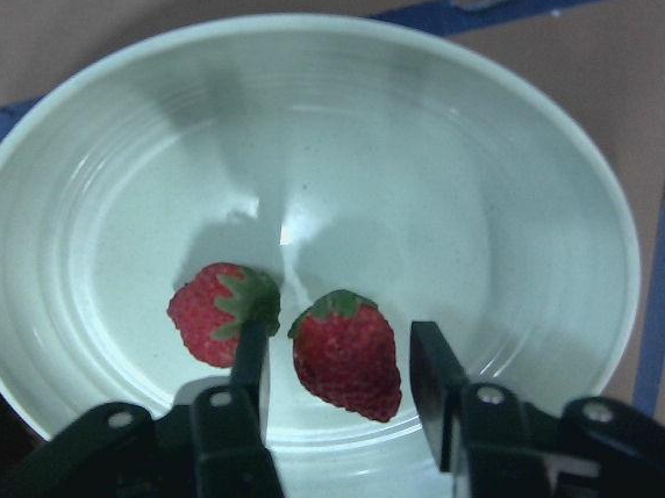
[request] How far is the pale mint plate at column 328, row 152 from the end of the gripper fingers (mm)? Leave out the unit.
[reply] 57
